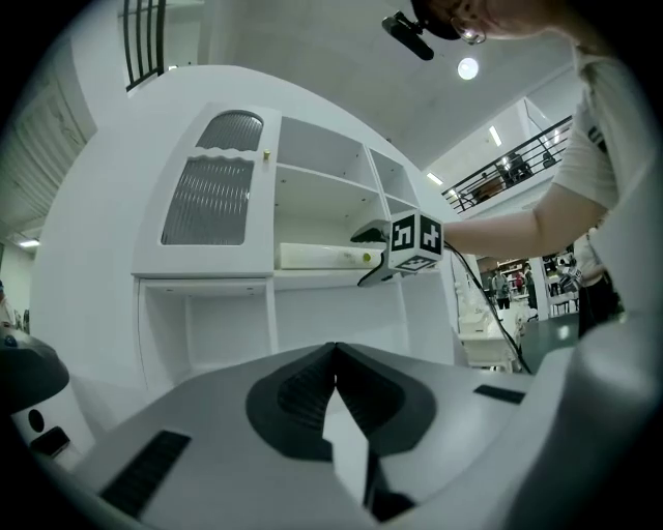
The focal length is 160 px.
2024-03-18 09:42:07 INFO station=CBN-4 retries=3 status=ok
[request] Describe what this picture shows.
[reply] A fisheye view over a gripper's dark jaws shows a white cabinet with open shelves and a ribbed-pane door, while a person at the right reaches toward it with a device bearing black-and-white square markers.
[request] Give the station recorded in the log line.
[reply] The station recorded is CBN-4.
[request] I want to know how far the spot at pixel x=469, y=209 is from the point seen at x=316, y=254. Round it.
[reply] approx. 680 centimetres
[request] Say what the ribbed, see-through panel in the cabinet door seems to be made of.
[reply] Glass or clear plastic
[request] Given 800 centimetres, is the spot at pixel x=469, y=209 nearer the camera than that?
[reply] yes
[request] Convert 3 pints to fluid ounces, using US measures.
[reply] Three US pints equal 48 US fluid ounces.
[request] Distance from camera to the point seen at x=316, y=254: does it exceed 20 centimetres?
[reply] yes
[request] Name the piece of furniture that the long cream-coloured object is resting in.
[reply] The white cabinet
